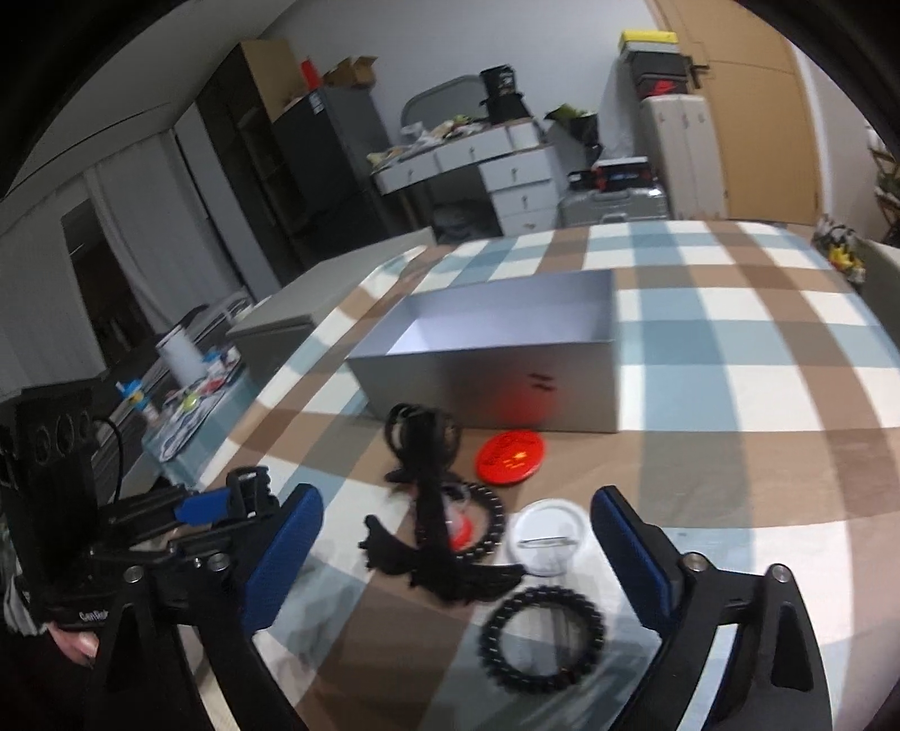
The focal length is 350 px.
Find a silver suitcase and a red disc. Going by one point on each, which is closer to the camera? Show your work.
Silver suitcase: at (633, 204), depth ≈ 110.7 cm
Red disc: at (511, 457), depth ≈ 19.4 cm
Compare the depths: 19.4 < 110.7
Closer to the camera: red disc
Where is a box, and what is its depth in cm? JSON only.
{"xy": [526, 351], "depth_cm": 17.5}
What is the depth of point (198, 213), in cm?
220.5
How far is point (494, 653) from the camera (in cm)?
11.4
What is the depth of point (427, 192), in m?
2.04
